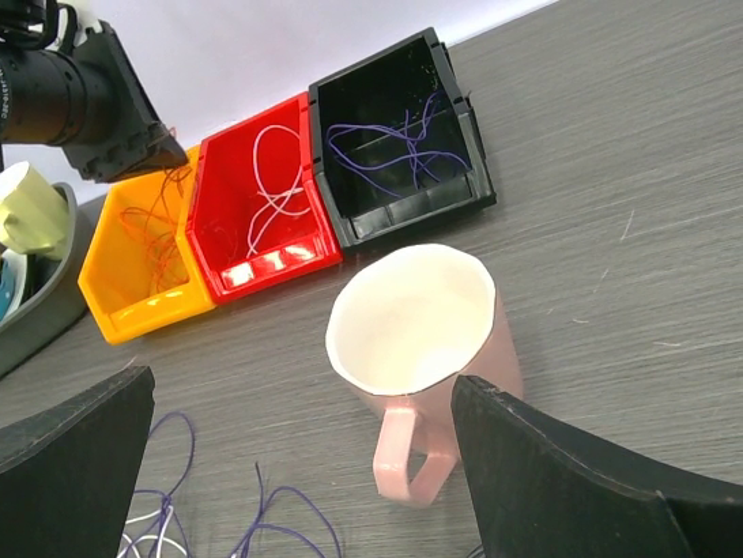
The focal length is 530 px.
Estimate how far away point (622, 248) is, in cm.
34.2
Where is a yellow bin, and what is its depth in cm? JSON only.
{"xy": [142, 285], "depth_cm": 55.3}
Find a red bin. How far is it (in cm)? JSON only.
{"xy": [260, 232], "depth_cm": 53.0}
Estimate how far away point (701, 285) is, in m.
0.31
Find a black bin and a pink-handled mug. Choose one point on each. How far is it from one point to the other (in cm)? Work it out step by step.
Black bin: pixel (406, 85), depth ≈ 48.2 cm
Pink-handled mug: pixel (418, 320), depth ≈ 28.7 cm
Difference across the image ≈ 21.8 cm
Depth difference = 48.2 - 28.7 = 19.5 cm
Straight-line distance = sqrt(difference across the image^2 + depth difference^2) = sqrt(21.8^2 + 19.5^2) = 29.2 cm
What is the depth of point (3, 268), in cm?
64.7
